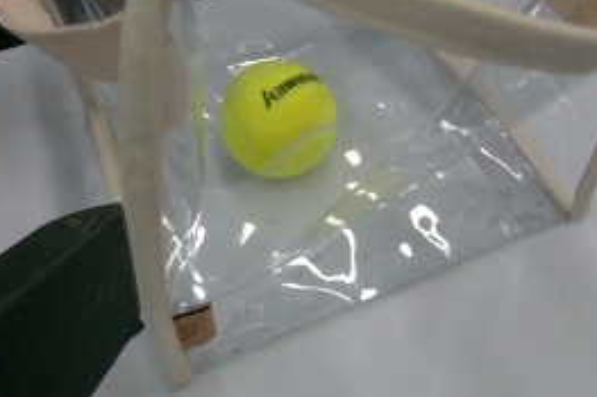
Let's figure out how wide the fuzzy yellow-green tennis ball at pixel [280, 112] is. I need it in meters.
0.063 m.
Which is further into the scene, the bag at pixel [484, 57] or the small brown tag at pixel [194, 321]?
The small brown tag.
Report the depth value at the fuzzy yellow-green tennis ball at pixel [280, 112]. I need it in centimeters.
25.7 cm.
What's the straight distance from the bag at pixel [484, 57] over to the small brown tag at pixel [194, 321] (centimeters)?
16.6 cm.
